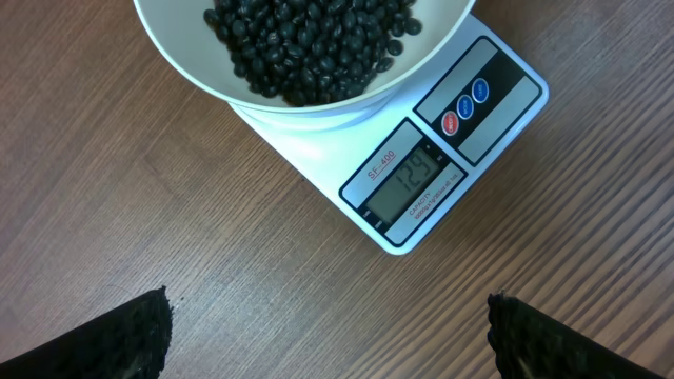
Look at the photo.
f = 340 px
Please report the left/right offset of the display located at (403, 185) from the gripper.
Should be 4.3 cm right.
For alignment with the bean-filled white bowl located at (185, 41), how should the TCP move across and up or down in its own frame?
Translate 8.0 cm left and 6.4 cm up.
How far does the arm still need to advance before the fingertips are even with the scale located at (394, 166)?
About 13.7 cm along the axis.
For the scale located at (394, 166), what's the left/right correction for the gripper?
3.7 cm right or so.
Robot self-check: advance 6.8 cm in gripper direction; still short of the display located at (403, 185)?
Yes
